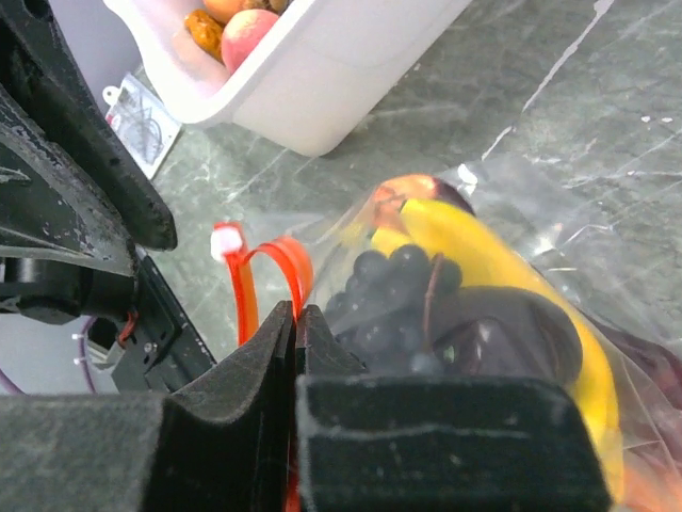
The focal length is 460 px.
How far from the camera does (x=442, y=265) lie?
0.779ft

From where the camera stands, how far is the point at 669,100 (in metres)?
0.29

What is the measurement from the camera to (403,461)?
30 mm

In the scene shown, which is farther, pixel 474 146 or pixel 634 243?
pixel 474 146

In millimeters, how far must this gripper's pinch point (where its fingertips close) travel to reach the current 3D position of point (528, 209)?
227

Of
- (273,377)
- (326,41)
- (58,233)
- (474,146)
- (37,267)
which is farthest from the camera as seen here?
(37,267)

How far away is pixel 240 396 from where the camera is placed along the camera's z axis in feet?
0.24

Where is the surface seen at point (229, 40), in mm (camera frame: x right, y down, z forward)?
(-103, -198, 417)

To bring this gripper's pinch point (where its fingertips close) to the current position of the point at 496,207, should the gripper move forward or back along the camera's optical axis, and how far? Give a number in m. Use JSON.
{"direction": "forward", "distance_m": 0.183}

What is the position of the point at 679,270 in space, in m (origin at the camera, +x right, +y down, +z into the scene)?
(0.192, 0.008, 0.271)

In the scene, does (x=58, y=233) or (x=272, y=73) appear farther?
(x=272, y=73)

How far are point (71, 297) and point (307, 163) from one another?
0.841ft

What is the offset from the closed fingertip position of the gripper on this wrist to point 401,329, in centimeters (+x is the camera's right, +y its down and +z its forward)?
(4.2, 1.7, 7.3)

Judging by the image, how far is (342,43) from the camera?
0.31m

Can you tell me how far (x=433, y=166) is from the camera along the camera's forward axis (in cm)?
36.4

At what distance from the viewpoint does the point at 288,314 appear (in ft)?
0.41

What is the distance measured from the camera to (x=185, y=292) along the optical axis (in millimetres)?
484

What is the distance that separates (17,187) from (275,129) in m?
0.24

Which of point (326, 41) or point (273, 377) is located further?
point (326, 41)

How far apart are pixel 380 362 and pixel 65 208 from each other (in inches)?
5.86

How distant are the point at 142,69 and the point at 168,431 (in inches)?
27.49

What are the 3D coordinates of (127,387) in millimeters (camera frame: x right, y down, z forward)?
(-235, 145, 496)

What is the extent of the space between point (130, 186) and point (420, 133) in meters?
0.28

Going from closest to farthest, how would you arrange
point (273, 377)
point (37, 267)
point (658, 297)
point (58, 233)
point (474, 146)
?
point (273, 377), point (58, 233), point (658, 297), point (474, 146), point (37, 267)

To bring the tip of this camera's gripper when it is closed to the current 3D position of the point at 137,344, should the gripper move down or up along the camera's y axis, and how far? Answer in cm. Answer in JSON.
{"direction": "down", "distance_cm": 7.9}

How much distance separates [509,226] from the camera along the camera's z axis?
32.4 cm

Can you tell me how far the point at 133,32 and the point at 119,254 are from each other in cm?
32.5
